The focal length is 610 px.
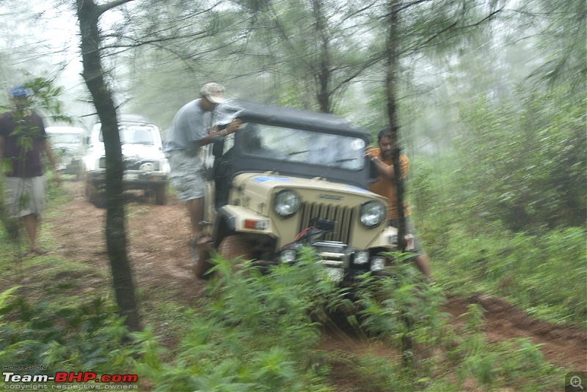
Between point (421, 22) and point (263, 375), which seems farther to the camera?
point (421, 22)

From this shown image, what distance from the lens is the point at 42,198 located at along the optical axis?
6.14 m

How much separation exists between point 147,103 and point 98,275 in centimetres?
171

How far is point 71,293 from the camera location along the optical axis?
17.0ft

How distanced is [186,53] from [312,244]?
171 centimetres

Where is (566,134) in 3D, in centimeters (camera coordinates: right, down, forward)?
(325, -73, 727)

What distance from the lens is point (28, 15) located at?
422cm

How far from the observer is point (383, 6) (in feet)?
13.9

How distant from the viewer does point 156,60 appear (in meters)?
4.54

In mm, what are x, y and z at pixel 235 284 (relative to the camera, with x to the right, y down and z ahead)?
(-355, 540, 3725)

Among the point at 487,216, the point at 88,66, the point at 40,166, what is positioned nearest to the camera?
the point at 88,66

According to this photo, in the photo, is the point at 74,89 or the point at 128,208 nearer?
the point at 74,89

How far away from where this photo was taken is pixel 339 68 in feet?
16.8

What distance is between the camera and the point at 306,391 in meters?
3.35

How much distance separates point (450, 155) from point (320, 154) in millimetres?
3637

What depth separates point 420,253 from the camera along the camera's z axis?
17.7 feet

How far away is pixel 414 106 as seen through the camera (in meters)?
4.75

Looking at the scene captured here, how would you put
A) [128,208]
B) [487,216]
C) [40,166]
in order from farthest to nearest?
[128,208]
[487,216]
[40,166]

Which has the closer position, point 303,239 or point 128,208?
point 303,239

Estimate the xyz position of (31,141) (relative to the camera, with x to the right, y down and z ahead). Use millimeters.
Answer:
(-2290, -482, 5359)

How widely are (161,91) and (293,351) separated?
9.47ft

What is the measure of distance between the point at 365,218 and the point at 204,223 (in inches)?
69.1

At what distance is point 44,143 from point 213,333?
11.6ft
